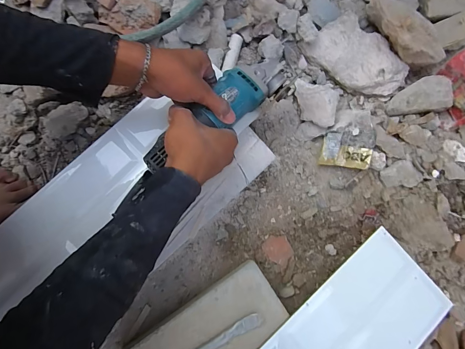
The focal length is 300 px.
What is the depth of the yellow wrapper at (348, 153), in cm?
50.5
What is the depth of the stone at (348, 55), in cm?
52.7
